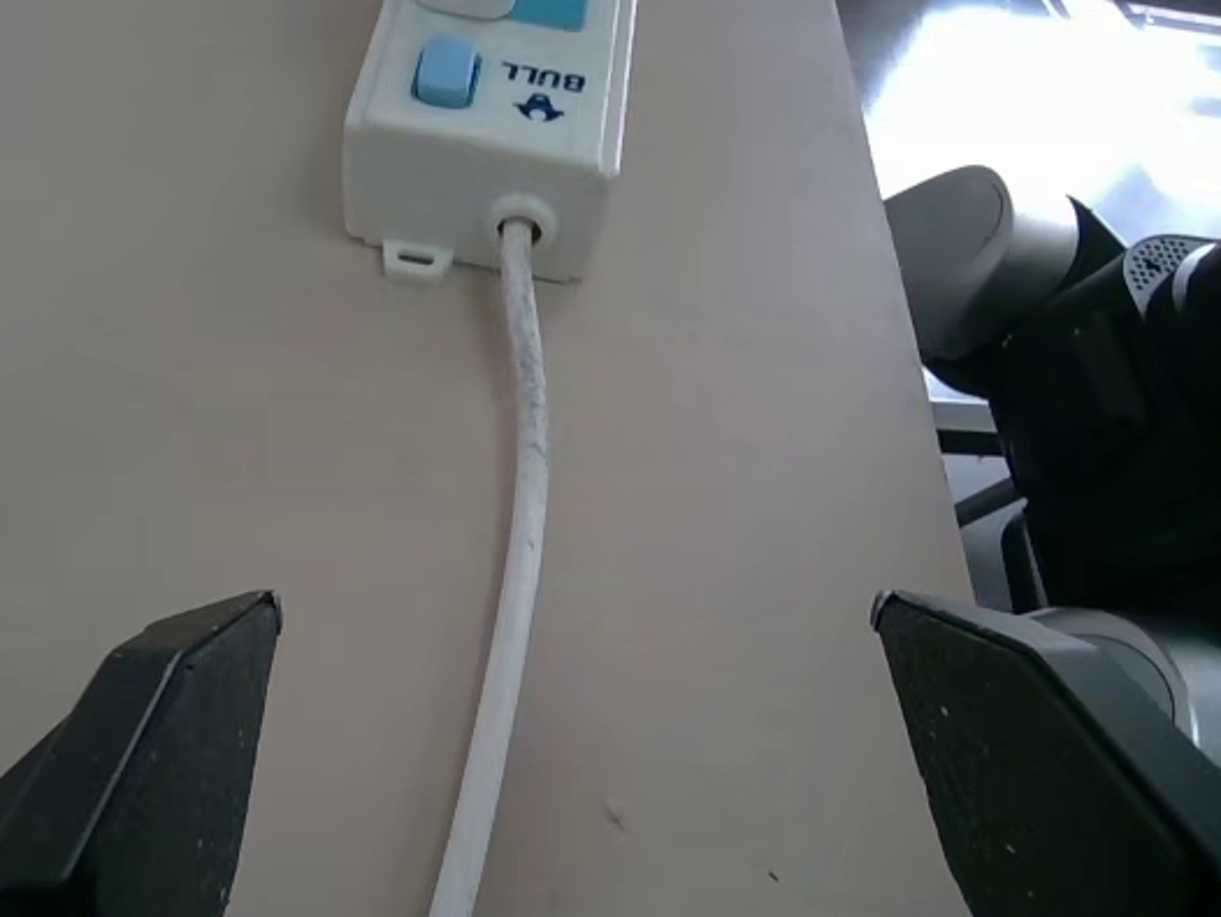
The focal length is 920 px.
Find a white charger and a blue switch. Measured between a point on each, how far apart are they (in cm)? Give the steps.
White charger: at (486, 105), depth ≈ 19.5 cm
Blue switch: at (446, 82), depth ≈ 19.1 cm
Difference in the image plane ≈ 0.9 cm
Depth difference = 19.5 − 19.1 = 0.4 cm
Straight-line distance = √(difference in the image plane² + depth difference²) = √(0.9² + 0.4²) = 1.0 cm
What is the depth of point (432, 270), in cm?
20.8
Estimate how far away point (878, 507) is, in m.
0.207
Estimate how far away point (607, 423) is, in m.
0.200
